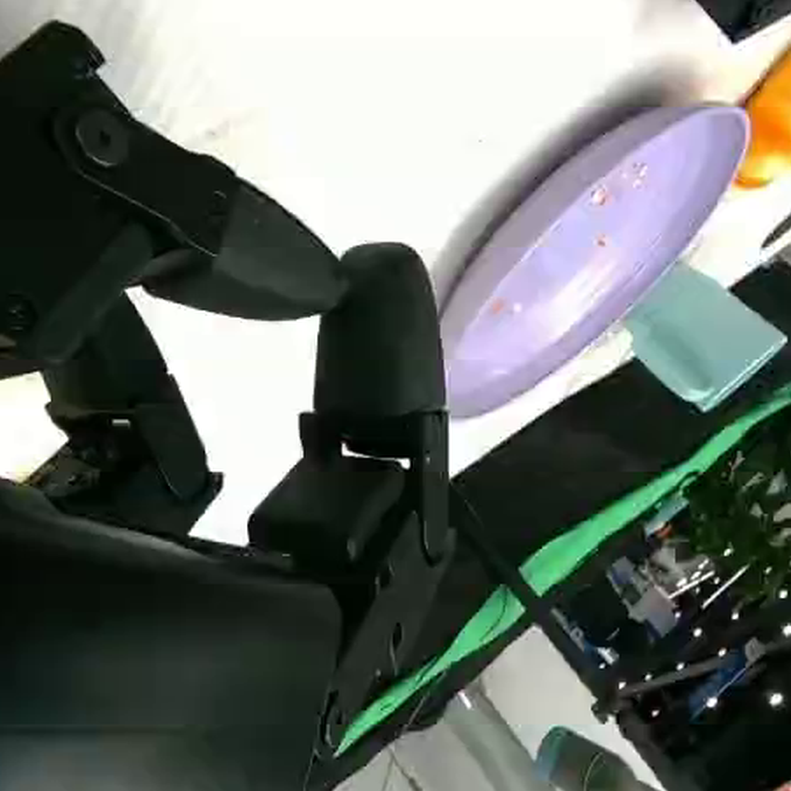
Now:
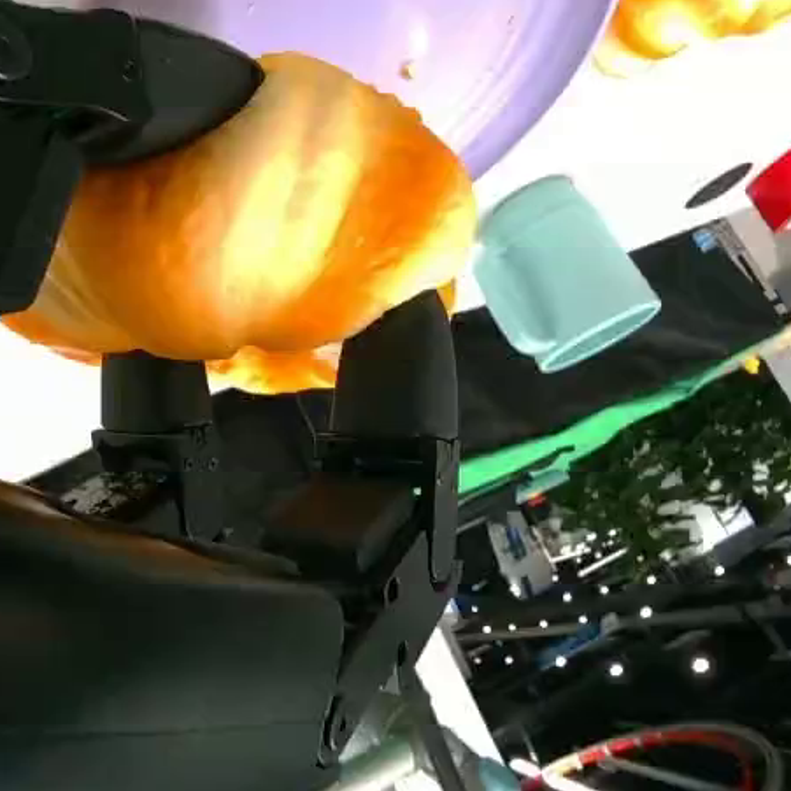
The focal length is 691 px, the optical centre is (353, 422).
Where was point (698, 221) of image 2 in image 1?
[772, 252]
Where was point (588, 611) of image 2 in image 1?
[726, 642]
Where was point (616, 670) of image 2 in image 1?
[776, 699]
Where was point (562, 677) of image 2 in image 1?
[717, 720]
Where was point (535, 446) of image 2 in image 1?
[668, 477]
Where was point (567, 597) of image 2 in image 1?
[697, 632]
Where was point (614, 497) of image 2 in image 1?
[724, 514]
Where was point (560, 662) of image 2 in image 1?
[711, 703]
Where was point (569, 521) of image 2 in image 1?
[683, 550]
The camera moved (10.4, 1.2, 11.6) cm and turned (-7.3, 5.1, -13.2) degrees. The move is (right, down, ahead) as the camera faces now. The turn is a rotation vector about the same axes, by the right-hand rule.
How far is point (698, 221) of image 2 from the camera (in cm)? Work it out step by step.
Match in image 1: (772, 252)
Lens distortion: small
With the camera's turn undone = (772, 252) rotated by (7.3, -5.1, 13.2) degrees = (740, 260)
Shift in x = 740 - 698 = 42 px
Pixels from centre = 740 - 353 = 387 px
Depth = (focal length · move right - pixels from centre · move ahead) / shift = (691 · 10.4 - 387 · 11.6) / 42 = (7186.4 - 4489.2) / 42 = 2697.2 / 42 = 64.2 cm
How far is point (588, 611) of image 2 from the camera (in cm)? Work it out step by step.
Match in image 1: (726, 642)
Lens distortion: small
With the camera's turn undone = (726, 642) rotated by (7.3, -5.1, 13.2) degrees = (594, 608)
Shift in x = 594 - 588 = 6 px, too small to triangulate
Depth ≈ 479.4 cm
